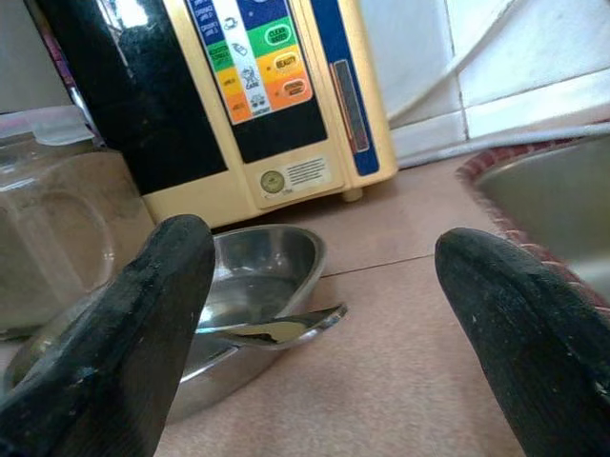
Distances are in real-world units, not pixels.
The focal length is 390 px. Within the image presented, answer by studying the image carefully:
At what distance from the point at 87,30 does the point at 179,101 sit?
0.285 ft

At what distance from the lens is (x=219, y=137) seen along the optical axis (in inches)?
12.08

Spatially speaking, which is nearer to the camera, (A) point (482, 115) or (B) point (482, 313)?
(B) point (482, 313)

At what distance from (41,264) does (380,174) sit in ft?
0.817

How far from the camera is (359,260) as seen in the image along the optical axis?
0.239m

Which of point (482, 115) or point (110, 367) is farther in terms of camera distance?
point (482, 115)

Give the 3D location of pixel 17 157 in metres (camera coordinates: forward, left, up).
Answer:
(0.241, 0.184, 0.045)

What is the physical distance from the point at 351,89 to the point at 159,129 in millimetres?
157

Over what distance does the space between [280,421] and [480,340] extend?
3.41 inches

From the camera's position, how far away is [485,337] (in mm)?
80

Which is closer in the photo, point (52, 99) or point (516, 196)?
point (52, 99)

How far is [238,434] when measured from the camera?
138mm

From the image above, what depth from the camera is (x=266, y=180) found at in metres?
0.315

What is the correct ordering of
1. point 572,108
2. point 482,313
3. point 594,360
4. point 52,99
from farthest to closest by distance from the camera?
point 572,108 → point 52,99 → point 482,313 → point 594,360

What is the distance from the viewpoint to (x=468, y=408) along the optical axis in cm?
12.0

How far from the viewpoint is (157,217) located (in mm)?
338

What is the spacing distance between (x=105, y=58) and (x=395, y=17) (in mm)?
296

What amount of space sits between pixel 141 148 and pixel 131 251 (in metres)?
0.088

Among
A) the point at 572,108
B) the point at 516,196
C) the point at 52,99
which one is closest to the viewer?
the point at 52,99

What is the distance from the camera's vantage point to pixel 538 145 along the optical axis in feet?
1.201

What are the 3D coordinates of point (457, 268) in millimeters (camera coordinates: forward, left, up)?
(91, -36, -10)

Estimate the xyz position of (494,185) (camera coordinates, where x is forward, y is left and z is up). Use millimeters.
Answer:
(358, -175, 40)

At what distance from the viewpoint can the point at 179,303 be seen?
79 millimetres
